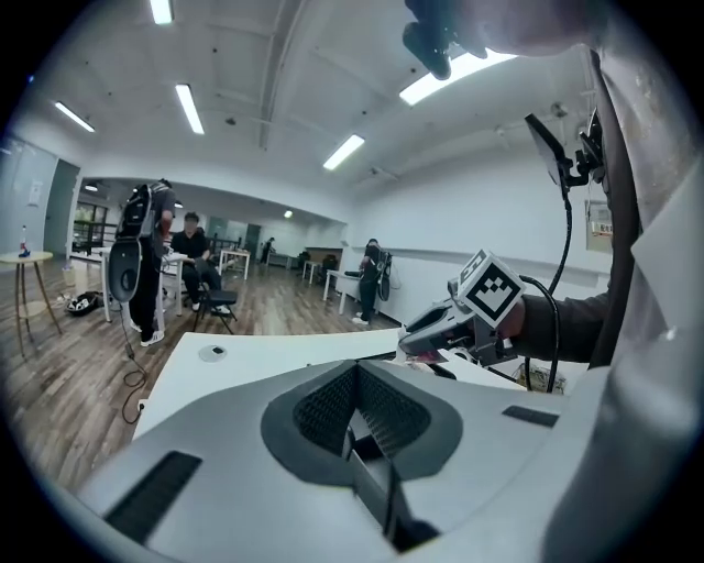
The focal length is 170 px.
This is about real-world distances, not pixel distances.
**Question:** Length of the straight line joining the point at (402, 282) and the point at (444, 225)? A rough figure will do. Spell it out.
**Answer:** One hundred twenty-eight centimetres.

**Question:** What depth does the camera see the point at (444, 225) at? A rough figure will do. Spell it out.
**Answer:** Two hundred thirty-nine centimetres.

**Question:** How much distance separates the camera from the point at (451, 225)? A rough figure will do. Spell it out.
**Answer:** Two hundred twenty-nine centimetres.

**Question:** From the camera, how far is the point at (278, 341)? A rough figure will do. Spell it out.
**Answer:** Forty-two centimetres.

**Question:** Which one is closer to the lens, the point at (221, 335) or the point at (402, 282), in this image?
**Answer:** The point at (221, 335).

**Question:** the depth at the point at (345, 300)? A rough figure will do. Spell it out.
**Answer:** Four hundred sixteen centimetres.

**Question:** Where along the depth axis is the point at (265, 211), counting from the camera? A rough figure will do. Spell it out.
**Answer:** Five hundred four centimetres.

